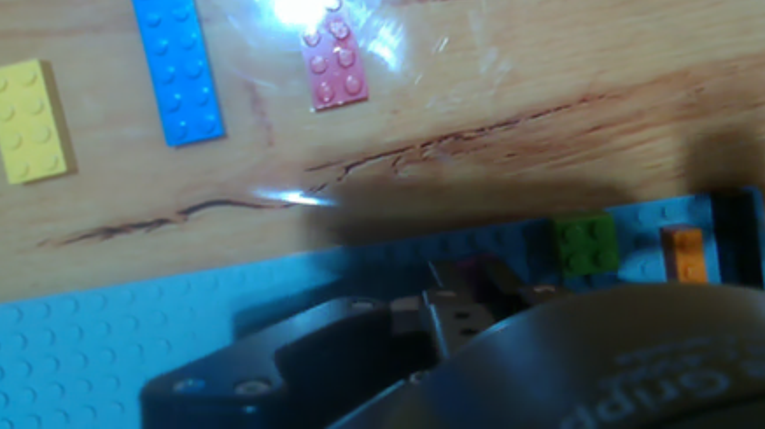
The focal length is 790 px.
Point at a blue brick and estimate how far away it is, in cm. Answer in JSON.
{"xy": [184, 90], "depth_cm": 22.1}
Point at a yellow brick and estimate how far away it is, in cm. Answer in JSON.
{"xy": [25, 107], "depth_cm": 21.9}
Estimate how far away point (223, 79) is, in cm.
23.1
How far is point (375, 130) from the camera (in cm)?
23.3
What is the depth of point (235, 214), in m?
0.23
